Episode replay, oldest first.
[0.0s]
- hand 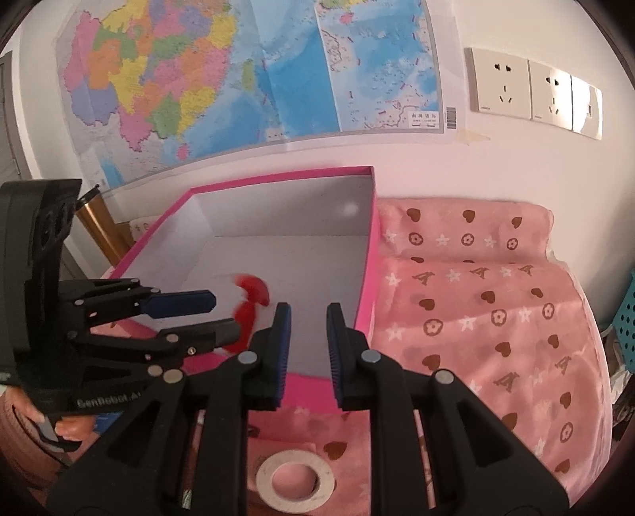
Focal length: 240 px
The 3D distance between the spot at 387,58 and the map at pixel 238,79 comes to 195 millimetres.
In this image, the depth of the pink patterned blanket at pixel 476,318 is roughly 201 millimetres.
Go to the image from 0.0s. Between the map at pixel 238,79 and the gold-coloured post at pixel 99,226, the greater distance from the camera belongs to the gold-coloured post.
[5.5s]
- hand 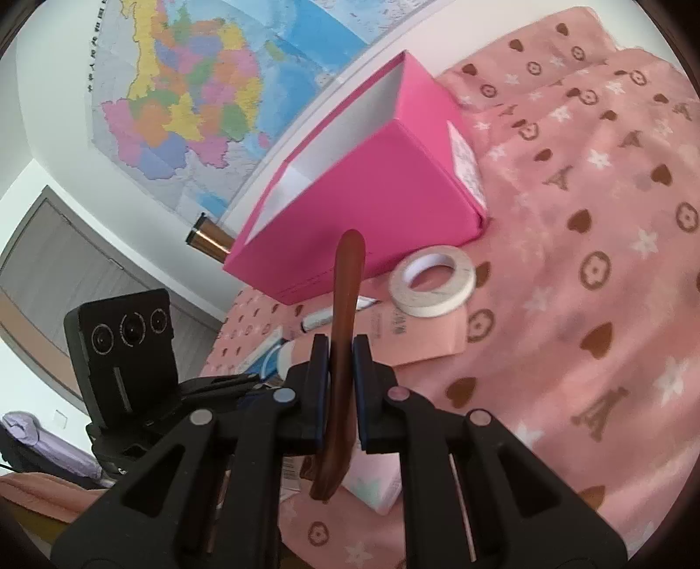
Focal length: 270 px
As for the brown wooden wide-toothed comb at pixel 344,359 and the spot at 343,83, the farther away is the spot at 343,83.
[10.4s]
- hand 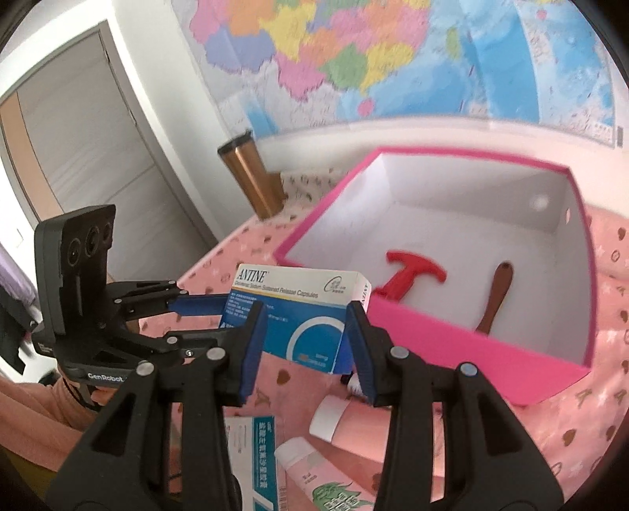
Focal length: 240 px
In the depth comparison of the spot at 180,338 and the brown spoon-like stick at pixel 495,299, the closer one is the spot at 180,338.
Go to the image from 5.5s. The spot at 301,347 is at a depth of 221 millimetres.
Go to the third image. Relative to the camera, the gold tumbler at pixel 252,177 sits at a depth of 495 millimetres.
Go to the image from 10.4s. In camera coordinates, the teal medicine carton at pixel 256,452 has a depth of 162 millimetres.
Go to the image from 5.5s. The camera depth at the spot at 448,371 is 137 millimetres.
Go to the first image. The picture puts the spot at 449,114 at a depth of 225 millimetres.
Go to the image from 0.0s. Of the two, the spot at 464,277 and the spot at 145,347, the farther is the spot at 464,277.
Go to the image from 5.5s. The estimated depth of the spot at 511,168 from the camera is 173 millimetres.
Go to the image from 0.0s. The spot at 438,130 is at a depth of 242 millimetres.
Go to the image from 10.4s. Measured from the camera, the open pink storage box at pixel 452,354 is 135 millimetres away.
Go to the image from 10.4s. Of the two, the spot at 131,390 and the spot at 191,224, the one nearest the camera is the spot at 131,390.
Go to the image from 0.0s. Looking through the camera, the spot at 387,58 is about 205 millimetres away.
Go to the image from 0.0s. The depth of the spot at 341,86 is 244 millimetres.
